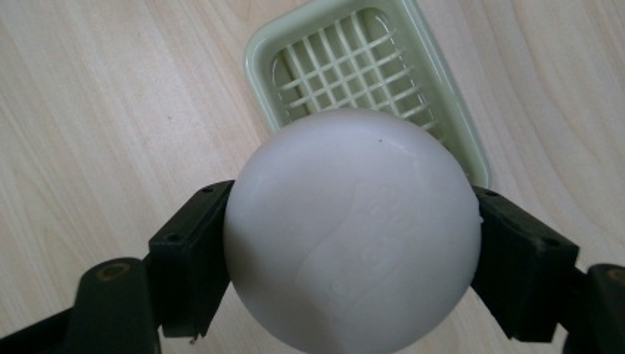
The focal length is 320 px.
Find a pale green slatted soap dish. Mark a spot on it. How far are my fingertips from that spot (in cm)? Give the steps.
Where the fingertips would meet: at (337, 195), depth: about 11.2 cm
Pale green slatted soap dish: at (361, 67), depth: about 16.3 cm
Ahead = object depth - fingertip depth = 16.3 - 11.2 = 5.1 cm
Right of the fingertips: about 1.7 cm
Down from the fingertips: about -6.2 cm
Distance = sqrt(ahead^2 + right^2 + down^2) = sqrt(5.1^2 + 1.7^2 + (-6.2)^2) = 8.2 cm
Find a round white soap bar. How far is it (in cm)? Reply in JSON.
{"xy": [351, 227], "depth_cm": 7.0}
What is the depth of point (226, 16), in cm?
18.2
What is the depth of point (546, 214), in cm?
17.9
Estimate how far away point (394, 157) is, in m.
0.071
